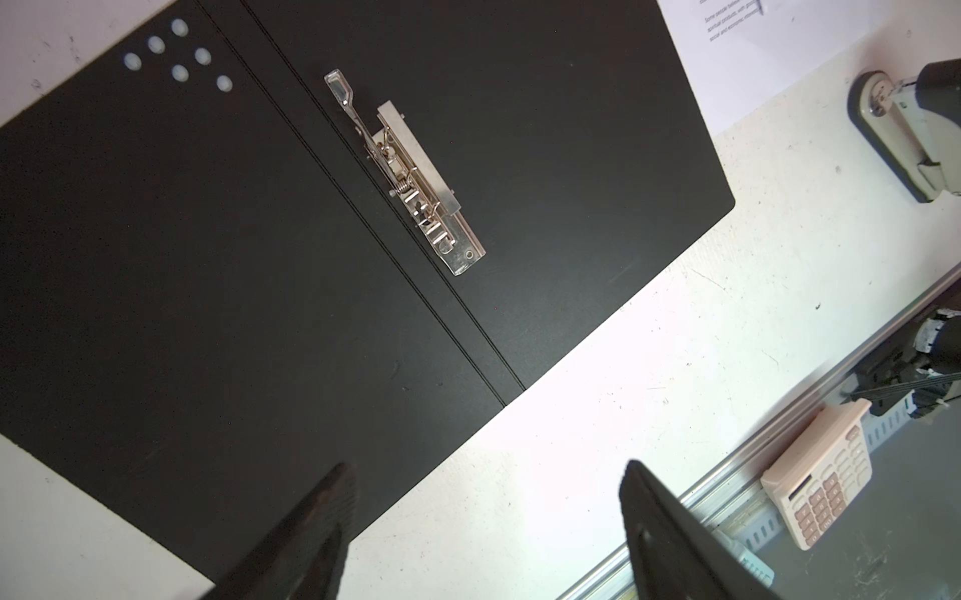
From the tips of the fingers, how far forward along the approach axis is the metal clip @ column 395, row 151, in inches?
6.8 inches

Looking at the image, how far left or right of the fingertips is the metal clip @ column 395, row 151, in inches?
2.1 inches left

Up or down from the gripper's aim in the wrist cam: how far to the metal clip @ column 395, row 151, in inches?
2.7 inches up

